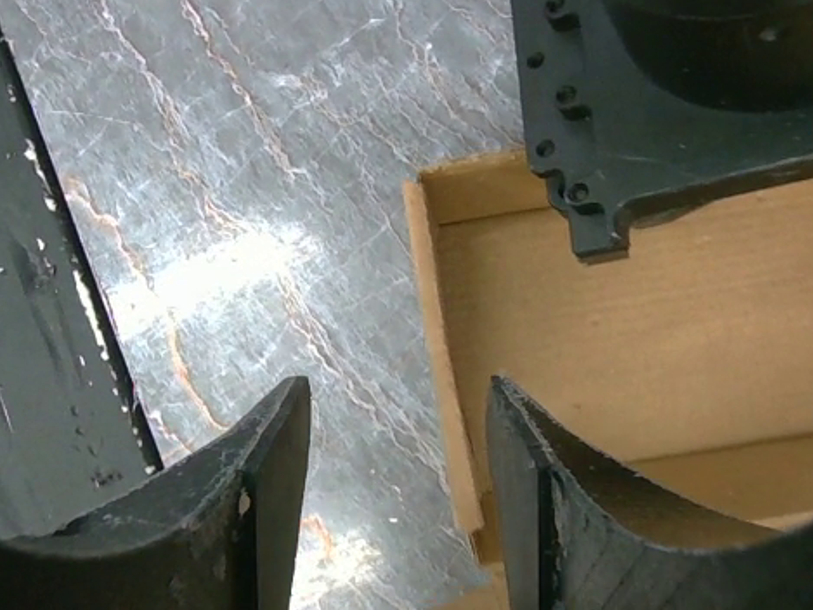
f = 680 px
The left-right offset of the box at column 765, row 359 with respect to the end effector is 12 cm right.
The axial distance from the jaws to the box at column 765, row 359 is 4 cm.
